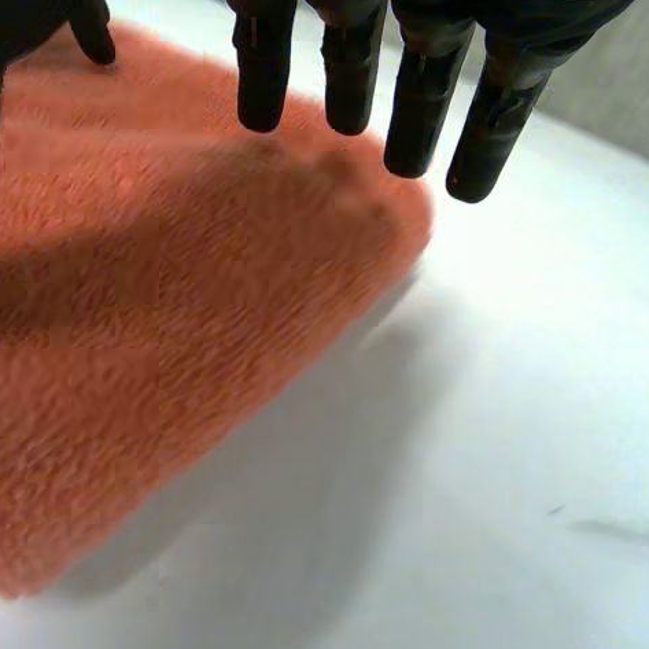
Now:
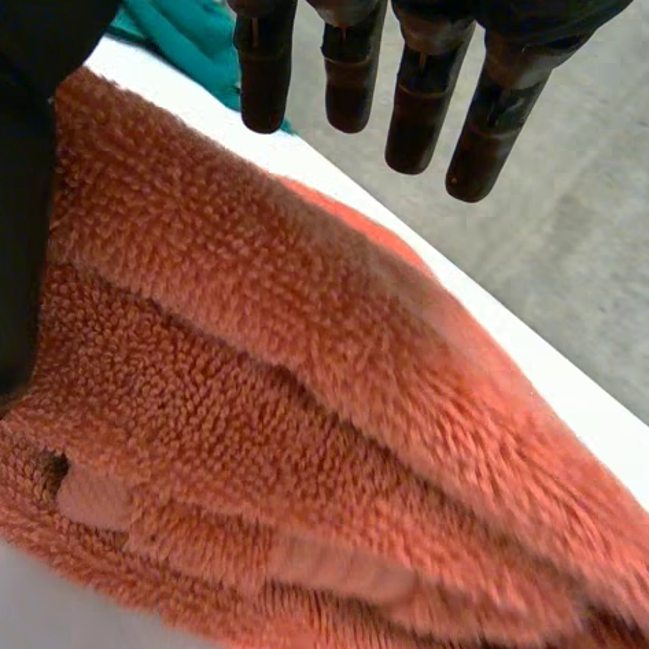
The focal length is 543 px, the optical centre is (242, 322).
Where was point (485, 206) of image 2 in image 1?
hidden
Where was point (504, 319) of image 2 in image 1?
[553, 129]
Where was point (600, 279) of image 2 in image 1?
[647, 57]
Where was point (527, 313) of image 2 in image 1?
[576, 116]
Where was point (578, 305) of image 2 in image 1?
[627, 92]
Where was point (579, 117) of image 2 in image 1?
out of view
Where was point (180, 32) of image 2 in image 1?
out of view
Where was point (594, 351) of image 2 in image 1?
out of view
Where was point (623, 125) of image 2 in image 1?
out of view
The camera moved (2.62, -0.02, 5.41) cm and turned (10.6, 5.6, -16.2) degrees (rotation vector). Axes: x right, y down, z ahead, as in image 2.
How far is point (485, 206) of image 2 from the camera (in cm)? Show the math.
Match in image 1: hidden, so can't triangulate
Depth ≈ 58.1 cm
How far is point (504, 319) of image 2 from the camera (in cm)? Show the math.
Match in image 1: (553, 129)
Lens distortion: small
With the camera's turn undone = (553, 129) rotated by (-10.6, -5.6, 16.2) degrees = (502, 320)
Shift in x = 502 - 504 = -2 px, too small to triangulate
Depth ≈ 51.4 cm
